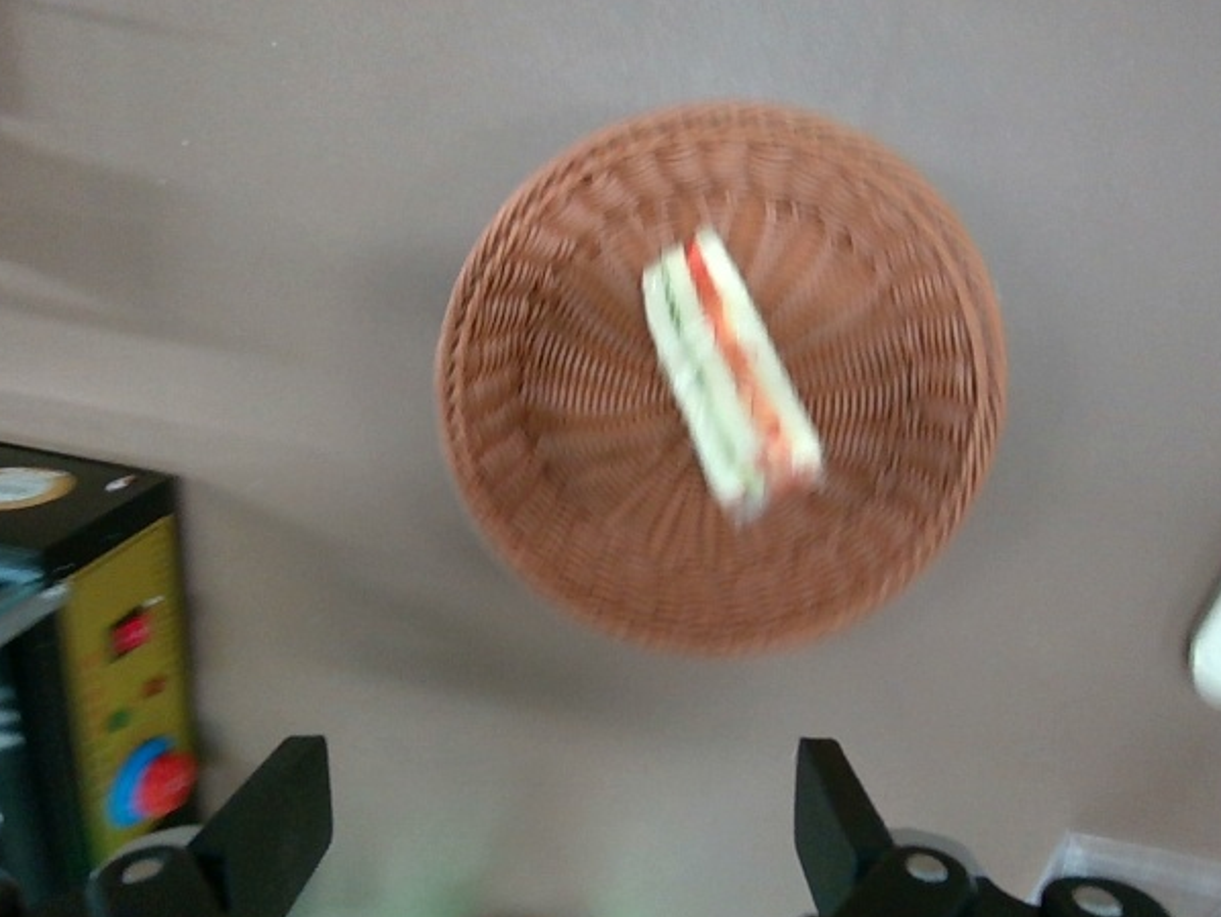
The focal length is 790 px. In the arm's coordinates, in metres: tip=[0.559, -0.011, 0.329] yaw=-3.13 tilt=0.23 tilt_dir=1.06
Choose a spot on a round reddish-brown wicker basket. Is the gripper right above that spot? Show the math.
Round reddish-brown wicker basket: at (570, 454)
Going straight down, the gripper lands at: (666, 393)
Gap right in the picture ~ -0.056 m
Gap up in the picture ~ -0.038 m
Picture right, in the arm's axes = (cos(yaw), sin(yaw)) = (cos(-3.13), sin(-3.13)) = (-1.000, -0.012)
Picture up, in the arm's axes = (-sin(yaw), cos(yaw)) = (0.012, -1.000)
Move = gap right * picture right + gap up * picture up = -0.056 * (-1.000, -0.012) + (-0.038) * (0.012, -1.000) = (0.056, 0.039) m
New position = tip + move = (0.559, -0.011) + (0.056, 0.039) = (0.615, 0.028) m
Length of the move = sqrt(0.056**2 + 0.039**2) = 0.068 m
Lined up (within 0.02 m)? 0.068 >= 0.02, so no
